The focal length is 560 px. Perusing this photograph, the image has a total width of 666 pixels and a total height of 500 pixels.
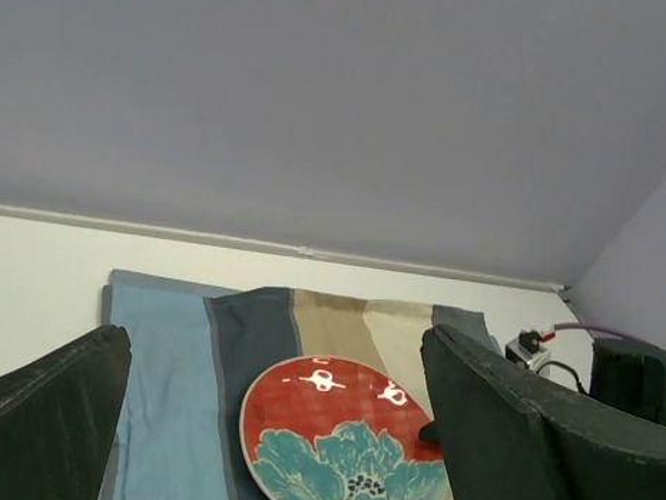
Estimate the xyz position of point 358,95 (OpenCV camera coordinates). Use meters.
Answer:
(0.031, -0.194, 0.715)

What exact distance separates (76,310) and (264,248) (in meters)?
0.294

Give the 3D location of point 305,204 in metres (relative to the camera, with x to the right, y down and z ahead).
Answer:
(-0.040, -0.065, 0.805)

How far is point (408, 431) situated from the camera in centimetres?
60.8

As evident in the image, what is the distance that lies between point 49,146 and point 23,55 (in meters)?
0.111

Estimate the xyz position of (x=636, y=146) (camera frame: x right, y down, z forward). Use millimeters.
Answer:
(467, -159, 895)

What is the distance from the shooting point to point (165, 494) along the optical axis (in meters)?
0.457

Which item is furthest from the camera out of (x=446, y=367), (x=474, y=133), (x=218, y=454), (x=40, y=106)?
(x=474, y=133)

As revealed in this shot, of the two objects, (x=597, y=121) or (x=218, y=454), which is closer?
(x=218, y=454)

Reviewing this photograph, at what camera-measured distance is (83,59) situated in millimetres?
601

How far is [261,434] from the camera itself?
0.529m

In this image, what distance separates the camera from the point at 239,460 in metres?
0.509

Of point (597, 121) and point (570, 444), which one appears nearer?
point (570, 444)

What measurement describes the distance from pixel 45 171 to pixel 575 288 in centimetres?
92.9

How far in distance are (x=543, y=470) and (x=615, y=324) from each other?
103.7cm

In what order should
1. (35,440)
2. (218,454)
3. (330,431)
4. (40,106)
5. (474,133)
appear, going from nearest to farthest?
1. (35,440)
2. (218,454)
3. (330,431)
4. (40,106)
5. (474,133)

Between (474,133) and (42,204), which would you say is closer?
(42,204)

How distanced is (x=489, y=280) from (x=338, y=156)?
384mm

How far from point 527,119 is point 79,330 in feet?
2.120

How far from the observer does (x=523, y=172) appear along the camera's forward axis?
2.859 feet

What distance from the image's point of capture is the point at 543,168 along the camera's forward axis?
34.48 inches

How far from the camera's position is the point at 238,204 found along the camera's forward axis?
775 mm

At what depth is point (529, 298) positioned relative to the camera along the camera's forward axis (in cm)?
98.8
